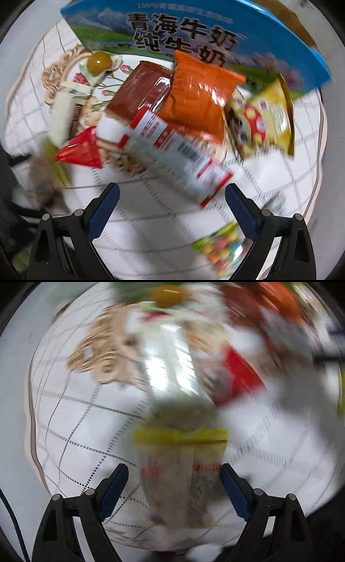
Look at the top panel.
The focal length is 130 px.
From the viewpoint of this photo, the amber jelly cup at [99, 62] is 5.7 inches away.
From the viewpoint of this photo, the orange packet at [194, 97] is 5.6 inches away.
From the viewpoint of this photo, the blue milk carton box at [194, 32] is 4.1 inches away.
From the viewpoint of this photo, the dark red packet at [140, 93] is 5.7 inches away.
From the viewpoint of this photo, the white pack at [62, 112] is 5.7 inches away.
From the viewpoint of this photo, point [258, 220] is 2.1 inches away.
